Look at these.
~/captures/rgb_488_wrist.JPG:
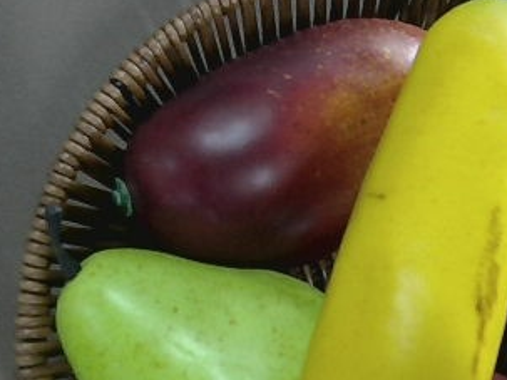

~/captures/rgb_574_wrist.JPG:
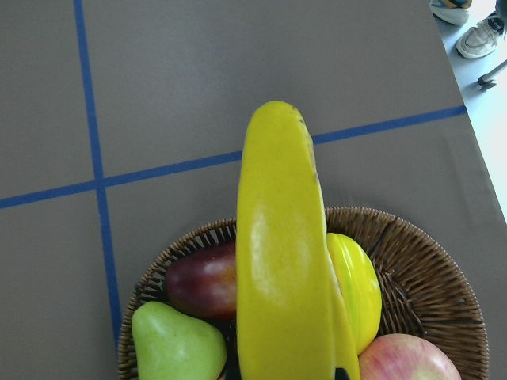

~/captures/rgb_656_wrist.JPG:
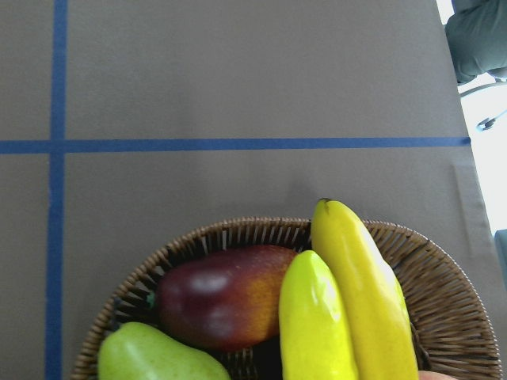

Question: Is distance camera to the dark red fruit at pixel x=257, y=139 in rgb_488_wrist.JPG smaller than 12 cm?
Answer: No.

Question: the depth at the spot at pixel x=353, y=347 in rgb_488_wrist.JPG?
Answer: 16 cm.

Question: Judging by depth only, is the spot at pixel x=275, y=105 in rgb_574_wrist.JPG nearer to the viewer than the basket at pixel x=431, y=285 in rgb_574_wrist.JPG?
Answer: Yes.

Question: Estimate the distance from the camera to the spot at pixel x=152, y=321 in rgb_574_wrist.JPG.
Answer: Looks like 30 cm.

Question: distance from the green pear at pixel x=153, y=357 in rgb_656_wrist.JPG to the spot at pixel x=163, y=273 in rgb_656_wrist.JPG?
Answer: 5 cm or so.

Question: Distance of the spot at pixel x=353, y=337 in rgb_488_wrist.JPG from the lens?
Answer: Around 16 cm.

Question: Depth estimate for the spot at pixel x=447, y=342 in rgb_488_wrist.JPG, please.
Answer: It's roughly 16 cm from the lens.

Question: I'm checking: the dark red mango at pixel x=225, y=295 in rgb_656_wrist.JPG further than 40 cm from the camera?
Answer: No.

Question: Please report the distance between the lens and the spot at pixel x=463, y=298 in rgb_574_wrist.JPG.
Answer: The camera is 32 cm from the spot at pixel x=463, y=298 in rgb_574_wrist.JPG.

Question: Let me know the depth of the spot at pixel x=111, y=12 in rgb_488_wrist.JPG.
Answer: It's about 26 cm away.

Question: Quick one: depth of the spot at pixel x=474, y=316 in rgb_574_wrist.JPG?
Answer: 32 cm, roughly.

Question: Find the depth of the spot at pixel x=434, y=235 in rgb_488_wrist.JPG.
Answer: I'd estimate 16 cm.

